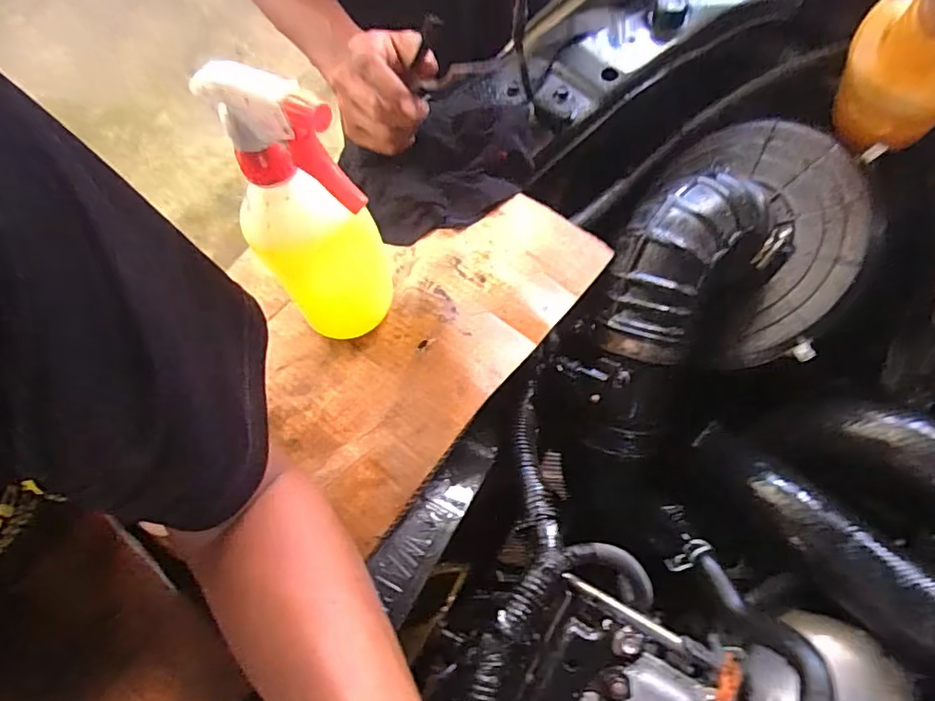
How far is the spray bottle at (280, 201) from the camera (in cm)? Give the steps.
Opposite edges: (238, 62), (351, 340)
Physical size ≈ 18.8 cm
Apparent size = √((351 − 238)² + (340 − 62)²) = 300 px
Focal length ≈ 560 px
Distance from the camera = focal length × physical size / apparent size = 560 × 18.8 / 300 = 35.1 cm
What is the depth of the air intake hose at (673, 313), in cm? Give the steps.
Opposite edges: (729, 172), (582, 445)
Physical size ≈ 25.2 cm
Apparent size = √((729 − 582)² + (445 − 172)²) = 310 px
Distance from the camera = focal length × physical size / apparent size = 560 × 25.2 / 310 = 45.5 cm
